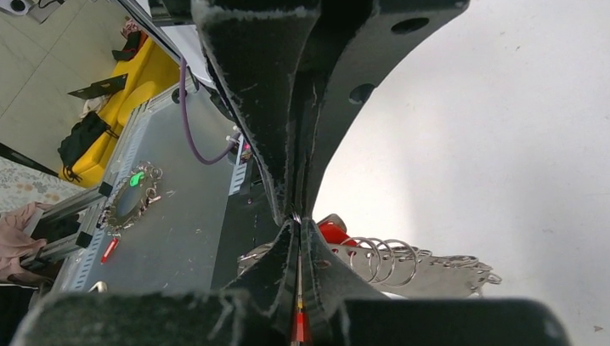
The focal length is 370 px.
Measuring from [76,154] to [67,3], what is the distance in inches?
52.79

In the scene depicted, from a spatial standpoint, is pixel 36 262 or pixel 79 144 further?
pixel 79 144

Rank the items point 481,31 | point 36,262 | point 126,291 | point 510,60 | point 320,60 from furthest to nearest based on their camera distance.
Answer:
point 36,262, point 126,291, point 481,31, point 510,60, point 320,60

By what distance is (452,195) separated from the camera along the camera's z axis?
36.4 cm

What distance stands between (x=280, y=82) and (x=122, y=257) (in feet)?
2.147

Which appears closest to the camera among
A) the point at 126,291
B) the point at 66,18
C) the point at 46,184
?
the point at 126,291

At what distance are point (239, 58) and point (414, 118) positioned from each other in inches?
15.83

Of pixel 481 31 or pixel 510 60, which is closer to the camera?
pixel 510 60

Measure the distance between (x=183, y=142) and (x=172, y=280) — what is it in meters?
0.314

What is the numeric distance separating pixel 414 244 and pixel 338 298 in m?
0.306

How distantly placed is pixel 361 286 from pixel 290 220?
0.065 metres

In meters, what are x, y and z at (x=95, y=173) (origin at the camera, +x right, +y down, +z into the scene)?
(-1.304, 0.000, 2.265)

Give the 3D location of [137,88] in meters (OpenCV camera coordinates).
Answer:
(-1.208, -0.605, 2.640)

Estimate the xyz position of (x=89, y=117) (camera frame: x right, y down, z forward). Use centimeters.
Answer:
(-143.5, -36.7, 243.2)

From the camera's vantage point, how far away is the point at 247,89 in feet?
0.297

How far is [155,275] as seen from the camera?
557 mm

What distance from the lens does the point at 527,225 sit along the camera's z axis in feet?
1.023

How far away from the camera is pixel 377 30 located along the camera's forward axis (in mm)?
77

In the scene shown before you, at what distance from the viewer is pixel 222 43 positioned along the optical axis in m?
0.070

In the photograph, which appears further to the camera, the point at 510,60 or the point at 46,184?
the point at 46,184

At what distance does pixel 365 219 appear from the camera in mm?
406

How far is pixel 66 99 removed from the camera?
8.676 feet

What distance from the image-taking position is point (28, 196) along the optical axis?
7.231ft
